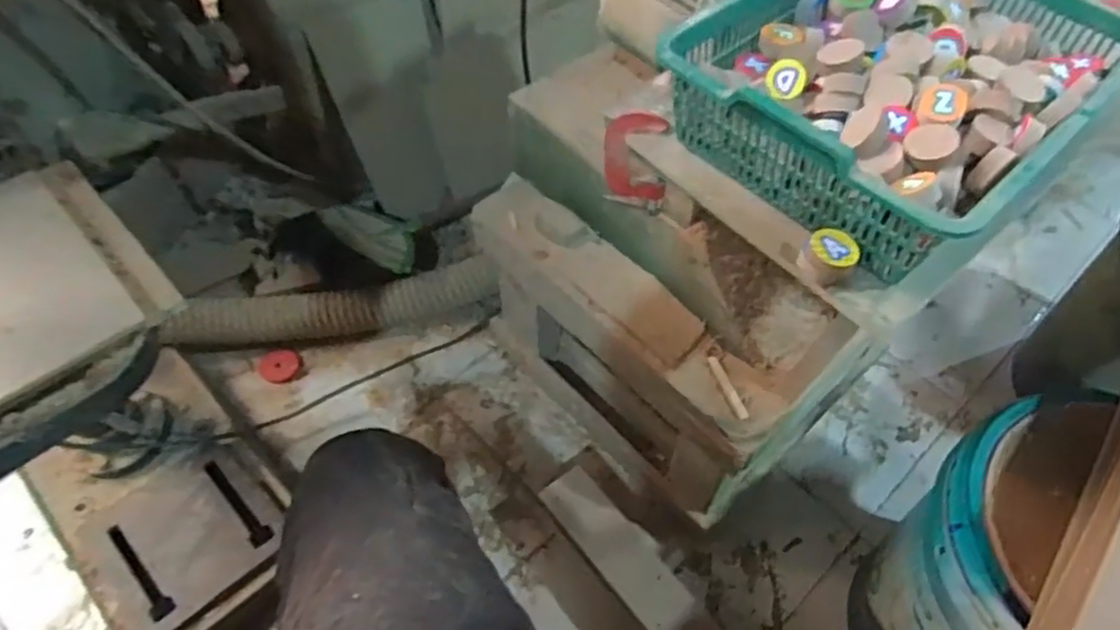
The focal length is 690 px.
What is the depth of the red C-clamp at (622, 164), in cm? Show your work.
Endpoints: (638, 110), (632, 204)
Real size ~ 7.5 cm
Size in the image = sqrt((638 - 632)**2 + (204 - 110)**2) = 94 px
Depth = focal length * real size / size in the image = 690 * 7.5 / 94 = 55.1 cm
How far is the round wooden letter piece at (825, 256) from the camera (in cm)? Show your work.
Endpoints: (848, 234), (809, 276)
Real size ~ 3.7 cm
Size in the image = sqrt((848 - 809)**2 + (276 - 234)**2) = 57 px
Depth = focal length * real size / size in the image = 690 * 3.7 / 57 = 44.8 cm
